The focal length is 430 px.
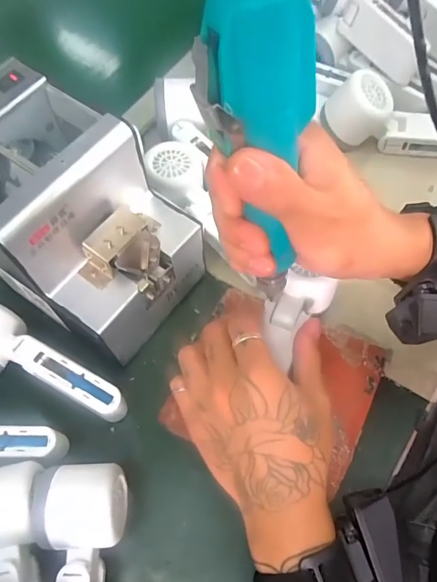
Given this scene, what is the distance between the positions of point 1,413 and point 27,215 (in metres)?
0.169

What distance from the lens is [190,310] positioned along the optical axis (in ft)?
1.311

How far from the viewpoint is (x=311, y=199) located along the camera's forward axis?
228mm

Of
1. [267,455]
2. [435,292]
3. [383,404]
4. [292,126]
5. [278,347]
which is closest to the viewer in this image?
[292,126]

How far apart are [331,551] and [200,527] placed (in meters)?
0.124

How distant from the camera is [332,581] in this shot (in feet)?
0.732

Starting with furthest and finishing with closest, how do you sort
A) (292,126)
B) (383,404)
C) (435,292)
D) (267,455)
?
1. (383,404)
2. (435,292)
3. (267,455)
4. (292,126)

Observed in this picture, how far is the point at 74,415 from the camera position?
14.08 inches

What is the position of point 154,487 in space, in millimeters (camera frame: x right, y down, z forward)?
(-53, 163, 333)

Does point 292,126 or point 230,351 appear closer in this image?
point 292,126

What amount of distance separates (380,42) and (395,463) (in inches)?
16.44

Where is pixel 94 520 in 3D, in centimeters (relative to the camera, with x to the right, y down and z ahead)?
(-8.8, 16.3, 28.4)

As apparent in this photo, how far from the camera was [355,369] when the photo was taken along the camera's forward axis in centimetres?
33.1

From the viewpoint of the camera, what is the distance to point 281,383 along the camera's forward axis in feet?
0.867

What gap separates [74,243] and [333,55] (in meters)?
0.365

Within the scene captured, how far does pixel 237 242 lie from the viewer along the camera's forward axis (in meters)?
0.256

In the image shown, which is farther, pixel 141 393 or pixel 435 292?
pixel 141 393

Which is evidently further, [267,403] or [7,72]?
[7,72]

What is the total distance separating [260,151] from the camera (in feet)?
0.682

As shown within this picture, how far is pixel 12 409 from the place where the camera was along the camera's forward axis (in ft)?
1.145

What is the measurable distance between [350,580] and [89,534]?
176 mm

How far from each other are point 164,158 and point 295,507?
330 mm

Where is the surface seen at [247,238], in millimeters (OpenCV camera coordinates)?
(17, -28, 251)
